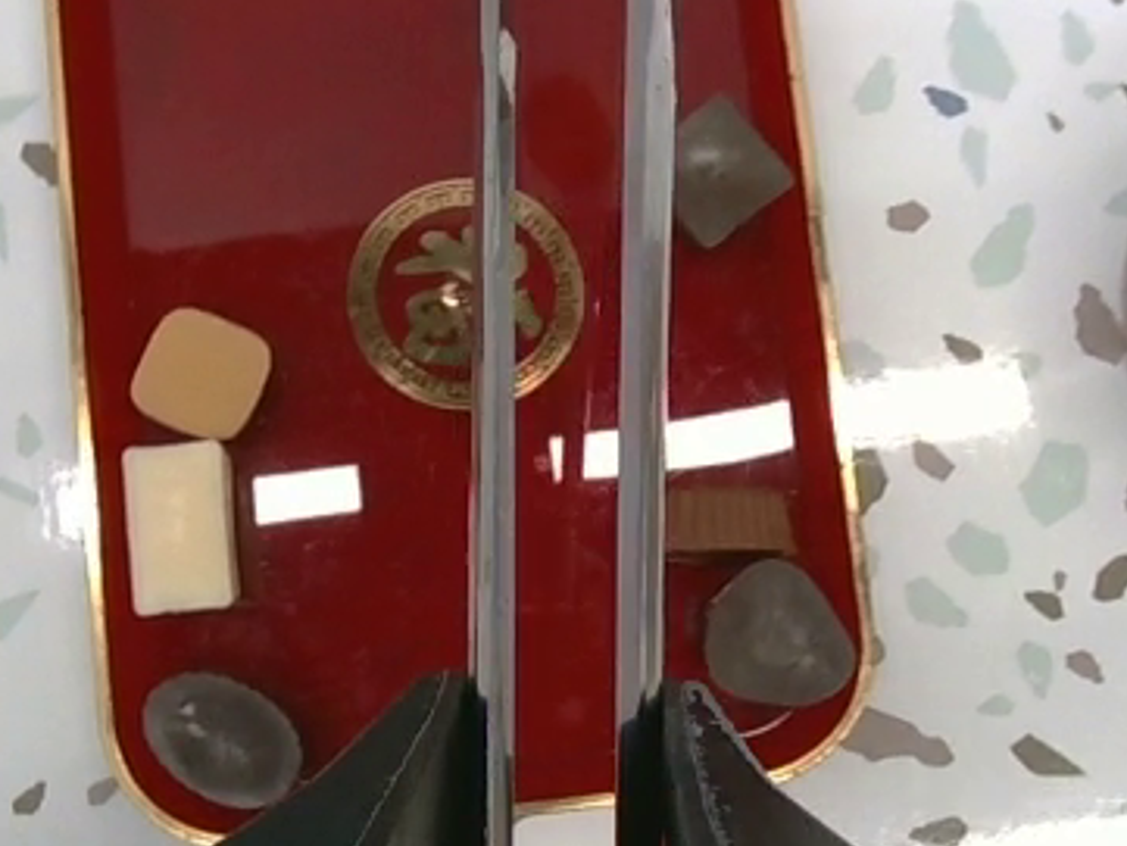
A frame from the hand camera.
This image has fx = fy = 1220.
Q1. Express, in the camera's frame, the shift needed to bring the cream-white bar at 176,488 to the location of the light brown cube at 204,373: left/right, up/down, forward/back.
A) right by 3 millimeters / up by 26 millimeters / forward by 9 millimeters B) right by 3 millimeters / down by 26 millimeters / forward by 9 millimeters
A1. A)

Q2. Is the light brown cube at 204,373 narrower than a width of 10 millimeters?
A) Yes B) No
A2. B)

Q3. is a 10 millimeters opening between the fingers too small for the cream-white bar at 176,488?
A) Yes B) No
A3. A)

